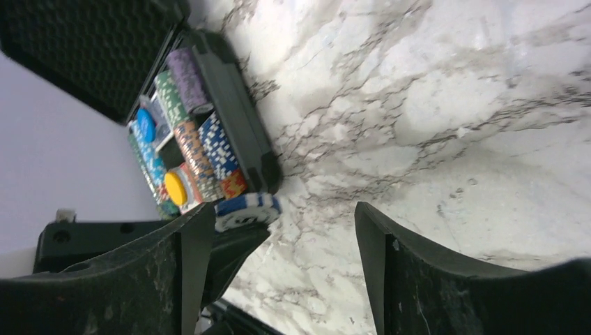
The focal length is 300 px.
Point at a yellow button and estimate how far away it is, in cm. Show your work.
Position in the image: (173, 183)
Edges: (168, 172), (182, 204)
Apparent size = √((182 − 168)² + (204 − 172)²) = 35 px
Physical size ≈ 4.8 cm
Depth = focal length × physical size / apparent size = 300 × 4.8 / 35 = 41.1 cm
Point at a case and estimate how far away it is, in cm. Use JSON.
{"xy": [95, 45], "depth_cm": 43.1}
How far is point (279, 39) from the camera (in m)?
0.307
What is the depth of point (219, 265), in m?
0.185
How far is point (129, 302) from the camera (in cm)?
7.2
